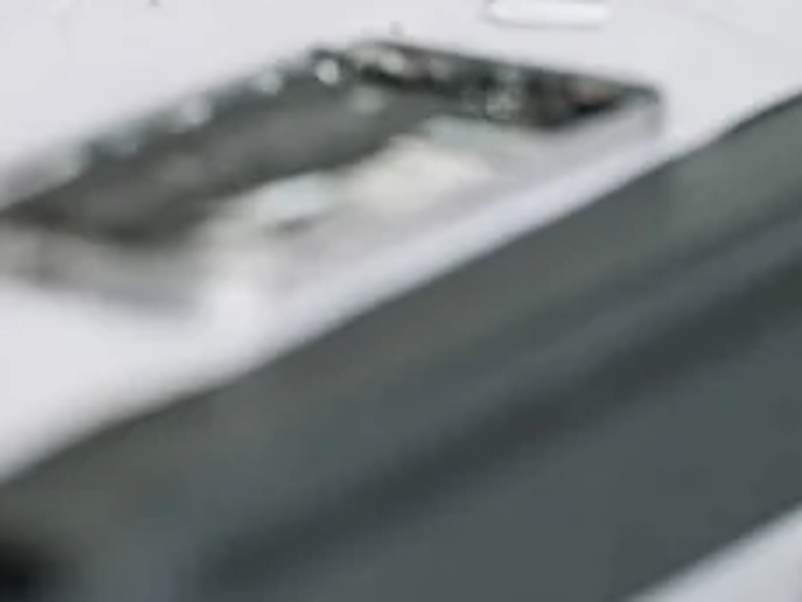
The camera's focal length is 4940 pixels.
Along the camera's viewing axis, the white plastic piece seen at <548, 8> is 81.7 centimeters out.
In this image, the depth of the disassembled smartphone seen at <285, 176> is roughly 71.5 centimeters.
